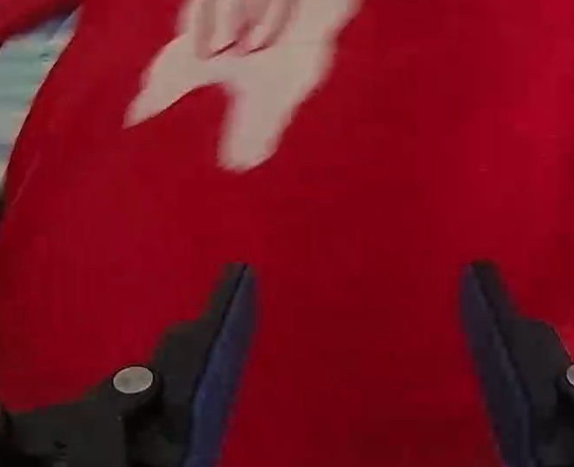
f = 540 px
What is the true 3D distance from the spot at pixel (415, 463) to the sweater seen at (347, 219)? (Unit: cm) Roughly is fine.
The Euclidean distance from the spot at pixel (415, 463) to the sweater seen at (347, 219) measures 8cm.
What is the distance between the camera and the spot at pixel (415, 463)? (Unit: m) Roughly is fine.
Measured from the camera, the spot at pixel (415, 463) is 0.15m away.
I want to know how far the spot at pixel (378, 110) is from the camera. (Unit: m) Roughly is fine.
The spot at pixel (378, 110) lies at roughly 0.19m from the camera.
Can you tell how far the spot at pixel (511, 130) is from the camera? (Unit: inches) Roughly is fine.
The spot at pixel (511, 130) appears at a camera distance of 6in.
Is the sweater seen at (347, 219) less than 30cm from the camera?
Yep
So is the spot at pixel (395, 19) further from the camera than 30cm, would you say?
Nope
